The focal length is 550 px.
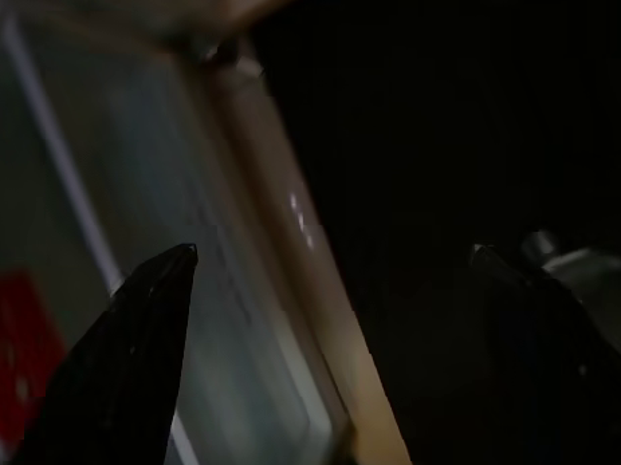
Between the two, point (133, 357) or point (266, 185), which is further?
point (266, 185)

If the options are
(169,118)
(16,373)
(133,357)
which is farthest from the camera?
(169,118)

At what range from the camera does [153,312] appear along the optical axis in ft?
0.274

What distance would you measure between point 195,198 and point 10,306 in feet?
0.676

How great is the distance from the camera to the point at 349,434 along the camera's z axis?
1.986 ft

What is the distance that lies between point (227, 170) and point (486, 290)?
48.6 centimetres

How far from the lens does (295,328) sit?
0.581 metres

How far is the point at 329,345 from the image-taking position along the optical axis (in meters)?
0.629

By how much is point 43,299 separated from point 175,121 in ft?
0.738

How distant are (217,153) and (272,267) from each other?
13.6 cm

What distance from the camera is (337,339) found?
62.7 centimetres

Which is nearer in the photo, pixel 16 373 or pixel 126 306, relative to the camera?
pixel 126 306

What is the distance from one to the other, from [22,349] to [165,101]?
0.907 feet

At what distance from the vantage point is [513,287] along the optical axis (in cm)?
9.3

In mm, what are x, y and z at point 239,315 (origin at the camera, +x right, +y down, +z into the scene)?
(-68, 80, 525)

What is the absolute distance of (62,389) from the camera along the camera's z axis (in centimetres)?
7.2

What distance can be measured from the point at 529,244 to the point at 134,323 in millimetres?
538

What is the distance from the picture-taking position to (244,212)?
0.570 m

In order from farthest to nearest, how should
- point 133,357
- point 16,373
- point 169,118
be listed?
point 169,118 → point 16,373 → point 133,357

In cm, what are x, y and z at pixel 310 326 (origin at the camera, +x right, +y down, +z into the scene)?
(0.1, 10.7, 62.2)

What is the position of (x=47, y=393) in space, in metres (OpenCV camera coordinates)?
(-0.035, 0.021, 0.072)

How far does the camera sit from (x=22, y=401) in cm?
32.8
